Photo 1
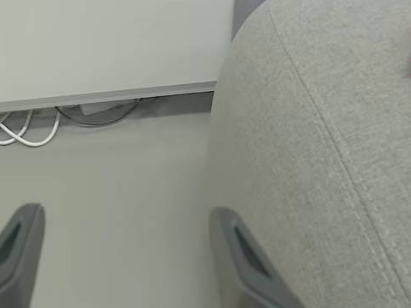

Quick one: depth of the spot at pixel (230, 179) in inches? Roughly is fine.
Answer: It's roughly 14 inches from the lens.
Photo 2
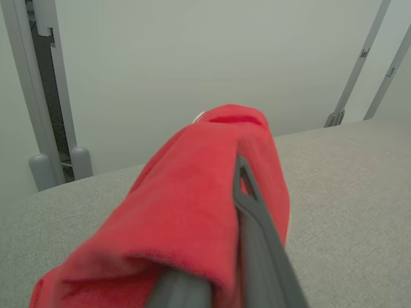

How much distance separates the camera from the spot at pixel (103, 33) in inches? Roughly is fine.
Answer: Roughly 19 inches from the viewpoint.
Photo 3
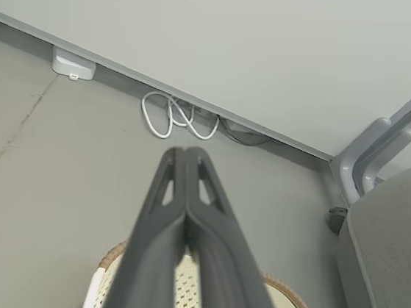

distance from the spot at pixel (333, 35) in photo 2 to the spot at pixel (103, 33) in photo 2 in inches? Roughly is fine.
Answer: The distance is about 29 inches.
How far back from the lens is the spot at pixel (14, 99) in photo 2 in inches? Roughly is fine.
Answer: Estimated at 19 inches.
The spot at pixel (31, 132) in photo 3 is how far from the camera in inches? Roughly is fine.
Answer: 25 inches or so.
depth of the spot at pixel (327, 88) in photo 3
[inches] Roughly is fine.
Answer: It's roughly 32 inches from the lens.
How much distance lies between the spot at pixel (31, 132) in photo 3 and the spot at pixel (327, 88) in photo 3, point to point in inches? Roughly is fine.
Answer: Roughly 25 inches in a straight line.
